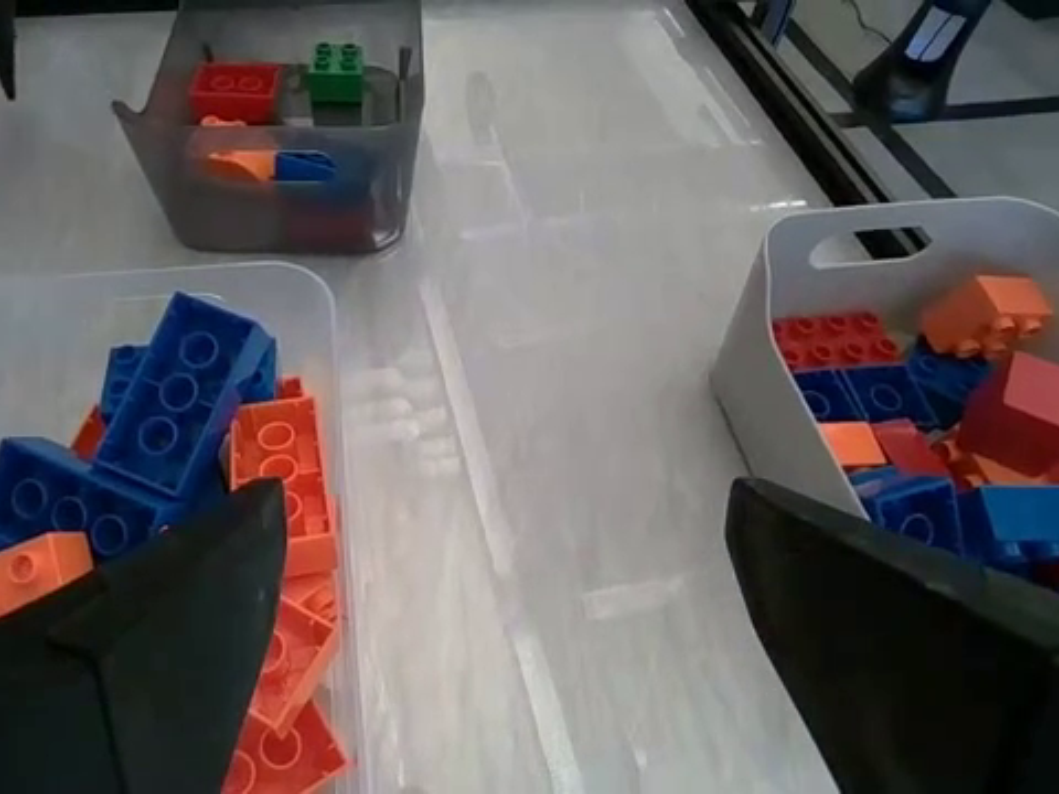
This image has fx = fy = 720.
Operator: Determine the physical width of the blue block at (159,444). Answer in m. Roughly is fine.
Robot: 0.04
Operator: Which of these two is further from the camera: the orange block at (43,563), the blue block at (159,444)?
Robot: blue block
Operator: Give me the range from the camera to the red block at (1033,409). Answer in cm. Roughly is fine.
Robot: 26
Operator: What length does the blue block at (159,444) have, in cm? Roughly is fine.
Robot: 7
